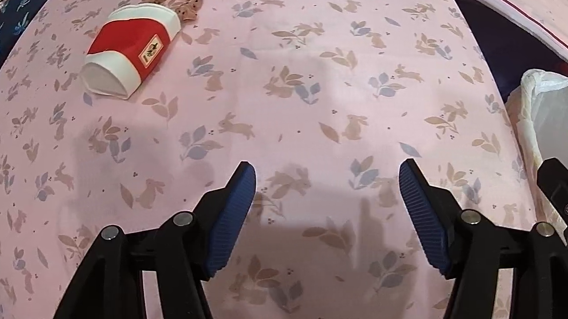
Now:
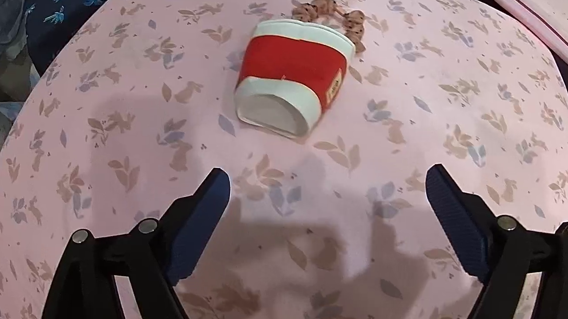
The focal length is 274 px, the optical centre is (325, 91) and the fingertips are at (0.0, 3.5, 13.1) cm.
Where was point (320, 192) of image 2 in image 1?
[143, 140]
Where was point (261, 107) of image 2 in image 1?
[94, 76]
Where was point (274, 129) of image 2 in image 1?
[114, 94]
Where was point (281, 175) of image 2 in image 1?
[118, 130]
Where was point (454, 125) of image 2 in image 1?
[282, 66]
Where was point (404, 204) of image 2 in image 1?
[214, 145]
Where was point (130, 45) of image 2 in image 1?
[38, 57]
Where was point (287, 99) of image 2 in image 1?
[103, 65]
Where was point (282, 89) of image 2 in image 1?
[102, 58]
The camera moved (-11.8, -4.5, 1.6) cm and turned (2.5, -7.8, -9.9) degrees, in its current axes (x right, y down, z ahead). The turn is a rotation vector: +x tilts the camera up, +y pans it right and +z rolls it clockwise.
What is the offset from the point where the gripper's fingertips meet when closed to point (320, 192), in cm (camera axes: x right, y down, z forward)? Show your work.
Match in image 1: (143, 140)
Lens distortion: too large to triangulate
Depth ≈ 17.7 cm
Right of the camera ≈ -0.3 cm
Down from the camera ≈ 6.8 cm
From the fingertips = (right, down, depth) - fingertips = (-0.3, 6.8, 17.7) - (0.0, 3.5, 13.1) = (-0.3, 3.3, 4.6) cm
If I closed now, would that point be between the fingertips? no
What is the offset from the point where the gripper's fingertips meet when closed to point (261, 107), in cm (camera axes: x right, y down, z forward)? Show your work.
Match in image 1: (94, 76)
Lens distortion: too large to triangulate
Depth ≈ 17.2 cm
Right of the camera = (x - centre x) * depth / focal length = (261 - 325) * 17.2 / 274 = -4.0 cm
Down from the camera = (y - centre y) * depth / focal length = (107 - 91) * 17.2 / 274 = 1.0 cm
From the fingertips = (right, down, depth) - fingertips = (-4.0, 1.0, 17.2) - (0.0, 3.5, 13.1) = (-4.0, -2.5, 4.1) cm
If I closed now, would that point be between the fingertips? no
